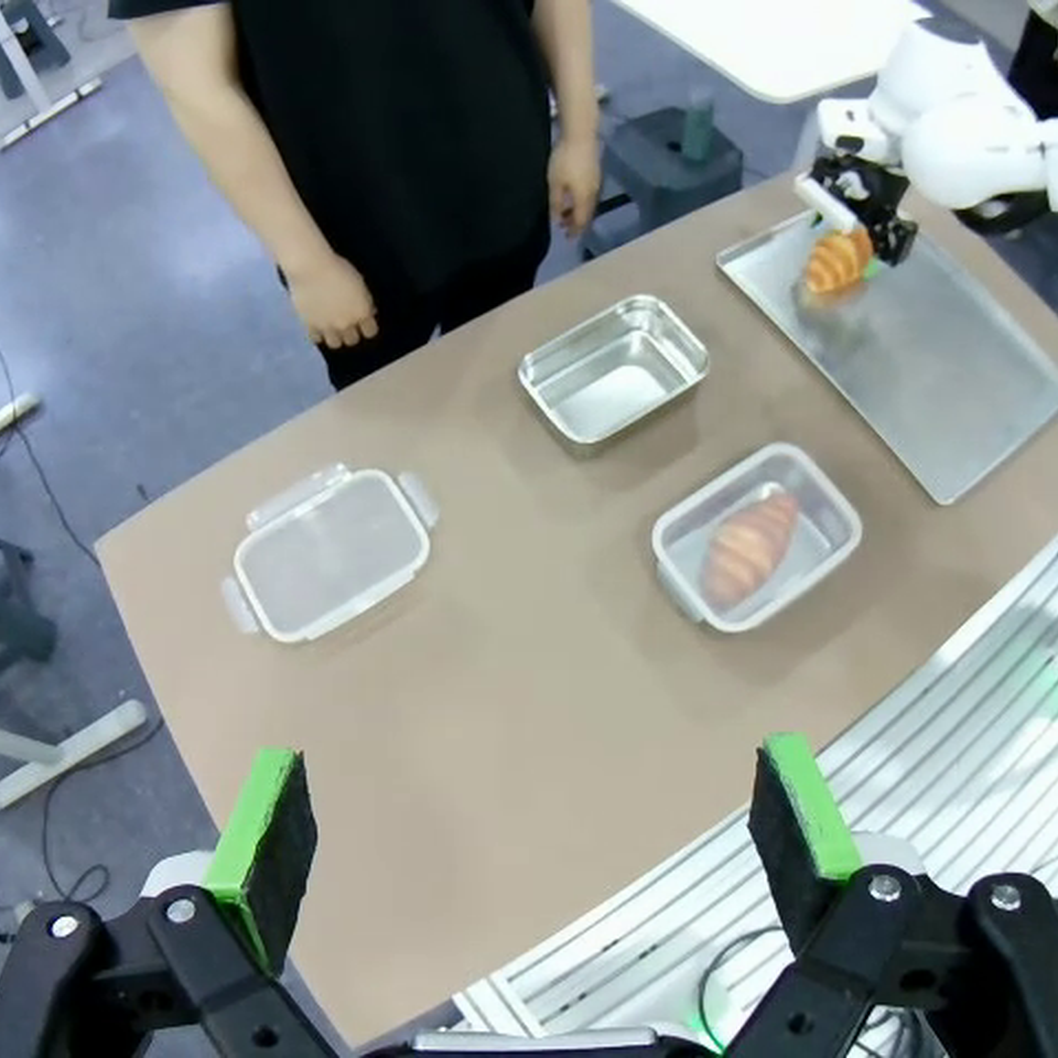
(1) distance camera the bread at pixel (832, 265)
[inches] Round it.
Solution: It's about 35 inches away.
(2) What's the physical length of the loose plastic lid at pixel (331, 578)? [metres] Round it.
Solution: I'd put the loose plastic lid at pixel (331, 578) at 0.23 metres.
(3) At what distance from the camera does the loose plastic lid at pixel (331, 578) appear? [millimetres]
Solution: Roughly 780 millimetres from the viewpoint.
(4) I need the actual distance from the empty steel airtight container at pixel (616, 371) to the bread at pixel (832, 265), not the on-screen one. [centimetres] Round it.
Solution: I'd say 31 centimetres.
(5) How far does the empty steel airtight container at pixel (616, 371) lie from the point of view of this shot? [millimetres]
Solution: That's 877 millimetres.
